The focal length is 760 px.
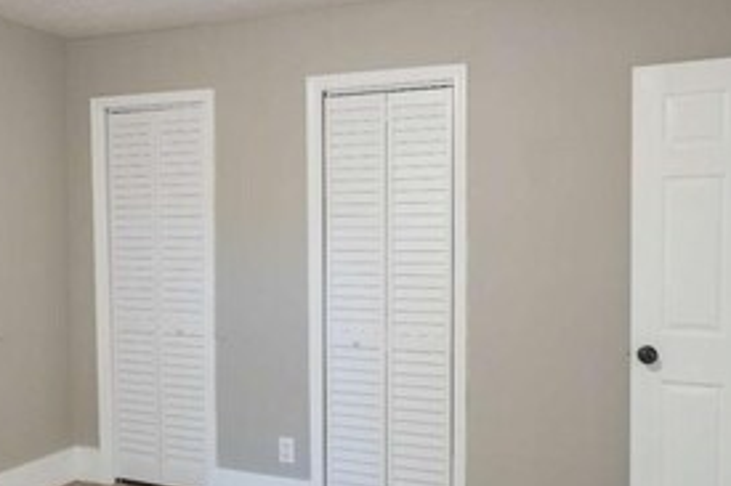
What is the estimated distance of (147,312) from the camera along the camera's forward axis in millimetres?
3960

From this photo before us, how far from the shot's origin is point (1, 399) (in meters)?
3.59

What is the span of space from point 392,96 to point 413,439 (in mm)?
1573

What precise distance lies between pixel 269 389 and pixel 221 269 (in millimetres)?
643

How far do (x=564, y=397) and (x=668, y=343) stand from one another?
1.61 ft

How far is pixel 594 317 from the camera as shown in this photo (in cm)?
321

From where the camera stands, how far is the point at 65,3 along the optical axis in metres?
3.36

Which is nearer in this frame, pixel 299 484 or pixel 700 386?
pixel 700 386

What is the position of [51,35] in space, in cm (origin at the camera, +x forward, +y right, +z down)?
(391, -167, -109)

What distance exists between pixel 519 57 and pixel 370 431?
1808 mm

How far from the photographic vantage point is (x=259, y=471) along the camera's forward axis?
374cm

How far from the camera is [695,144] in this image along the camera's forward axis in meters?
2.92

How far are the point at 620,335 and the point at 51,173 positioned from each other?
2.89 meters

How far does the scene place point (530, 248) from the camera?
329cm

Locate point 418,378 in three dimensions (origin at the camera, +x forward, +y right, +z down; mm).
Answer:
(3504, 229, 622)

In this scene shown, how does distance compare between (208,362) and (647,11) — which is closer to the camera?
(647,11)

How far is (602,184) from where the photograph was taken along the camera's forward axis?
3.19 metres

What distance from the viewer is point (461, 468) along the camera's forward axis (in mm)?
3402

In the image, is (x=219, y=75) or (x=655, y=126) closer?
(x=655, y=126)

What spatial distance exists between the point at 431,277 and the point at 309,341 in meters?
0.67

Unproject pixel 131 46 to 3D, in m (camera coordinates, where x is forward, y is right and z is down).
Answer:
(3.90, -1.23, -1.02)
